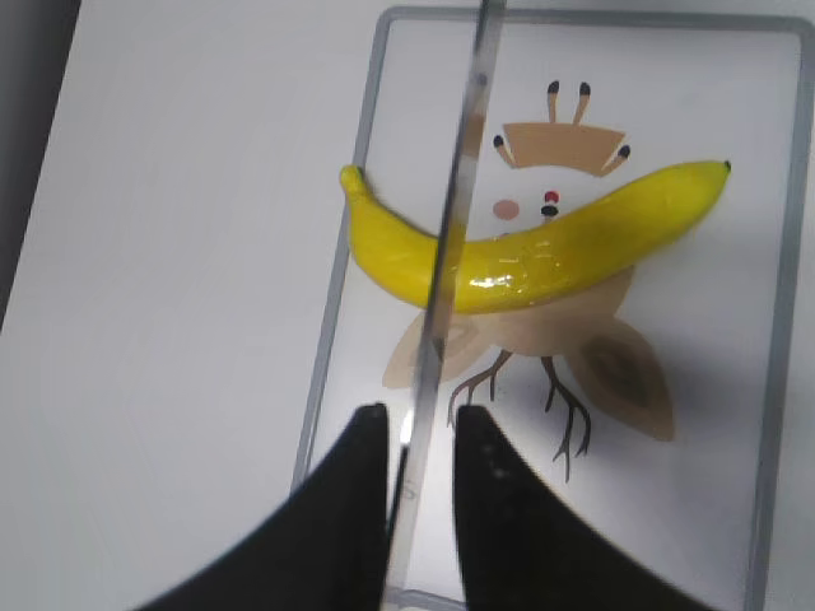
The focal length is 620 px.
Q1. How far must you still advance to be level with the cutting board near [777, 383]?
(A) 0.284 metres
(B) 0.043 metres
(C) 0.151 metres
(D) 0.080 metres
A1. (C) 0.151 metres

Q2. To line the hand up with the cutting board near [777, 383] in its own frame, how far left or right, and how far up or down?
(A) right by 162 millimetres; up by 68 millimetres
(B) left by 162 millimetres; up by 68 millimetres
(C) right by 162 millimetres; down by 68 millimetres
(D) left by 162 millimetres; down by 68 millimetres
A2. (C) right by 162 millimetres; down by 68 millimetres

